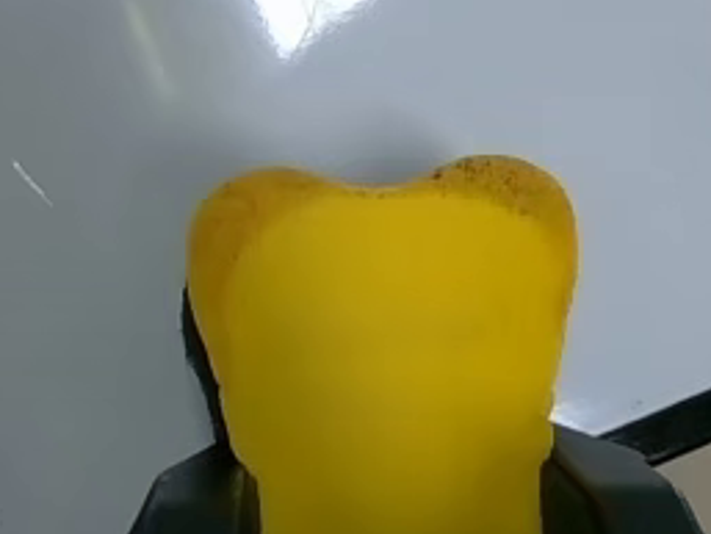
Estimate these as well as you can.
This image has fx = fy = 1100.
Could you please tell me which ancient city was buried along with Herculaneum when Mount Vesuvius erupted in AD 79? Pompeii
Please report the distance between the lens and the surface at (704,164). Seen from the camera, the surface at (704,164) lies at a depth of 11.2 centimeters.
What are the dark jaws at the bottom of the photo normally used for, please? Gripping and holding things
How far does the surface at (648,529) lie from the point of view of this shot? The image puts the surface at (648,529) at a depth of 7.7 centimeters.
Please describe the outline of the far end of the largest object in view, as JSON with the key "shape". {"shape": "two rounded lobes with a shallow dip between them"}
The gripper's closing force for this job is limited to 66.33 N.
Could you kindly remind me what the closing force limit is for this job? The closing force limit is 66.33 N.
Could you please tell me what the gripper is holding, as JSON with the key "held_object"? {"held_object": "yellow object with dark specks on its far end"}
Do you think the surface at (532,153) or the eraser at pixel (385,518) is closer to the camera? Comparing the surface at (532,153) with the eraser at pixel (385,518), the nearer to the camera is the eraser at pixel (385,518).
